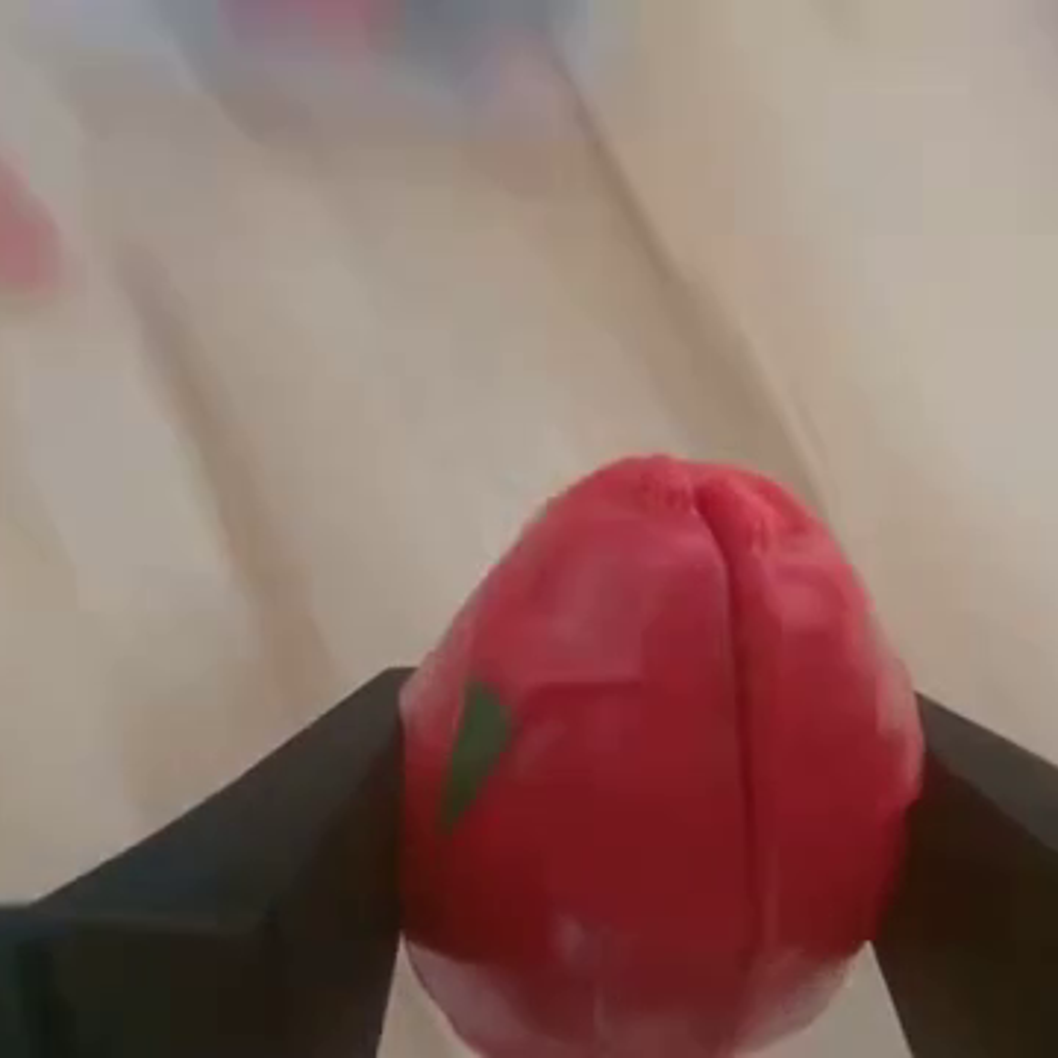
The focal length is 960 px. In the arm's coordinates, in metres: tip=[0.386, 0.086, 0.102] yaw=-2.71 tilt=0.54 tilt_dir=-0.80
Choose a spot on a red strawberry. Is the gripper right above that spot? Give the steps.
Red strawberry: at (668, 750)
Where the gripper would land: (630, 695)
Error right in the picture ≈ 0.006 m
Error up in the picture ≈ -0.004 m
Picture right, in the arm's axes = (cos(yaw), sin(yaw)) = (cos(-2.71), sin(-2.71)) = (-0.908, -0.418)
Picture up, in the arm's axes = (-sin(yaw), cos(yaw)) = (0.418, -0.908)
Move = error right × picture right + error up × picture up = 0.006 × (-0.908, -0.418) + (-0.004) × (0.418, -0.908) = (-0.007, 0.001) m
New position = tip + move = (0.386, 0.086) + (-0.007, 0.001) = (0.379, 0.087) m
Length of the move = √((-0.007)² + 0.001²) = 0.007 m
Lined up (within 0.02 m)? 0.007 < 0.02, so yes
